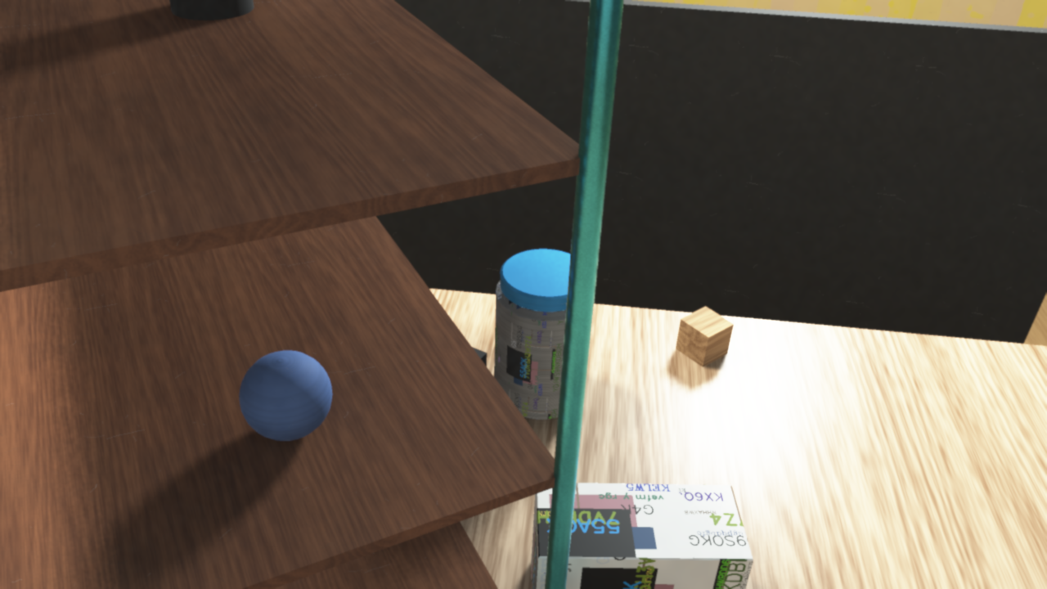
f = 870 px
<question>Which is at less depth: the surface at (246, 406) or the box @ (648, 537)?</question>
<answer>surface at (246, 406)</answer>
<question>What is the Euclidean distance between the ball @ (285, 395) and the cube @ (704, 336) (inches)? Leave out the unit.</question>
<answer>18.5</answer>
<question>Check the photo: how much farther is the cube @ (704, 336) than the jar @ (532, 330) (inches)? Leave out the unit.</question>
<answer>4.4</answer>
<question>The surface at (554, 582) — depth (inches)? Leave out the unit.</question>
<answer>19.2</answer>
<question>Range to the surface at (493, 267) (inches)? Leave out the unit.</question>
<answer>51.4</answer>
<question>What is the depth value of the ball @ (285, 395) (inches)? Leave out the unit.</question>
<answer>17.1</answer>
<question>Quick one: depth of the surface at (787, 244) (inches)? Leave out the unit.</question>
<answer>48.4</answer>
